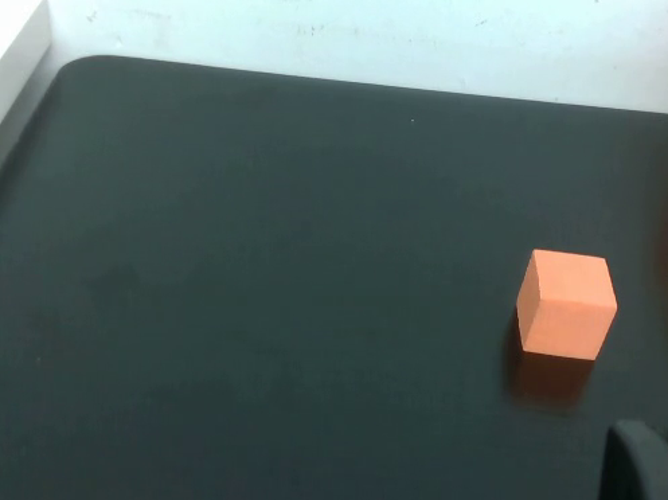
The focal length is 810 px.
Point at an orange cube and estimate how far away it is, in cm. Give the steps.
Pixel: (566, 301)
Endpoints: (559, 356), (574, 254)
Apparent span = sqrt((574 - 559)^2 + (356 - 254)^2) = 103 px
Physical span: about 5.2 cm
Depth = focal length * physical span / apparent span = 810 * 5.2 / 103 = 40.9 cm
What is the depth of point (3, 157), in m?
0.531
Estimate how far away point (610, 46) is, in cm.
59.6
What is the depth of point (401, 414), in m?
0.367
